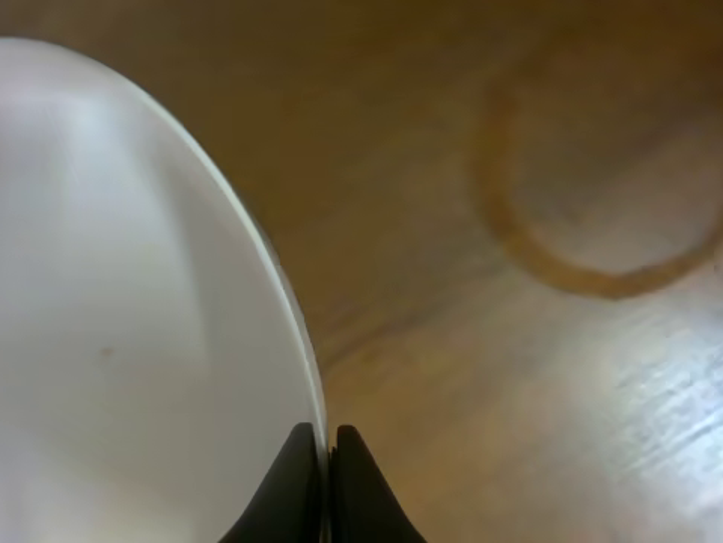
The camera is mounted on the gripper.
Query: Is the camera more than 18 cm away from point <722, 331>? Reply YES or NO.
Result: YES.
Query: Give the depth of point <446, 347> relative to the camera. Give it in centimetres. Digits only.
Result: 30.5
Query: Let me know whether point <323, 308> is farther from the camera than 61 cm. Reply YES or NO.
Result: NO.
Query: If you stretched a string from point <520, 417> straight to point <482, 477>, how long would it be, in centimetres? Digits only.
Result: 4.4
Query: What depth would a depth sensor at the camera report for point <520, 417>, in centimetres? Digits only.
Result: 30.5
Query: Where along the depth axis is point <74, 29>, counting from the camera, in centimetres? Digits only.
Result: 30.6
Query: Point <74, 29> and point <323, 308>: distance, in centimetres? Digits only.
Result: 24.6
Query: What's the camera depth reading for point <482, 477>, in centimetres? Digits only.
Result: 30.7
